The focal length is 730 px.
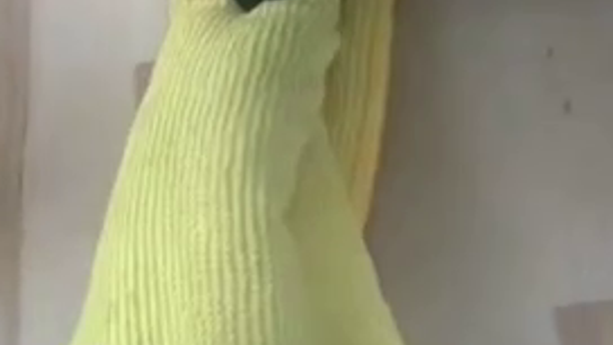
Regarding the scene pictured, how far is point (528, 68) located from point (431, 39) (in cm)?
2.3

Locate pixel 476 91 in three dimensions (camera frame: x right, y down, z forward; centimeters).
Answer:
(3.7, -1.8, 17.2)

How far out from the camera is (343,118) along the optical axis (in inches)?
6.51

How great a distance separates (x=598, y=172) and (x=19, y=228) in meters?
0.136

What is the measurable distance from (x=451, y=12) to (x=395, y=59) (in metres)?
0.017

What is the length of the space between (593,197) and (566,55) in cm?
3.3

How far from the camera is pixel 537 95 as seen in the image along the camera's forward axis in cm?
16.9

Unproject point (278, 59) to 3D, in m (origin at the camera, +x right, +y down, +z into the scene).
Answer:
(-0.006, -0.021, 0.141)

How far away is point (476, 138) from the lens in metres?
0.168

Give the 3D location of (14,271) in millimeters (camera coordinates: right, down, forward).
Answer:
(-74, 25, 177)

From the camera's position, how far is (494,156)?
0.166 metres

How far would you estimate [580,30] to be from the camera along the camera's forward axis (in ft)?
0.567

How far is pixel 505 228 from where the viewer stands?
6.27 inches

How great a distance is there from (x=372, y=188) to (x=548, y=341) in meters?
0.048

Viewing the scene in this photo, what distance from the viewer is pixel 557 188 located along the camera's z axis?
0.526 ft

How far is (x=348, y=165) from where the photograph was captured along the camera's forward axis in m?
0.162

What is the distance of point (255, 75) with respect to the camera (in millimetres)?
139

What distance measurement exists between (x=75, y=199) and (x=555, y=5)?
12.2cm
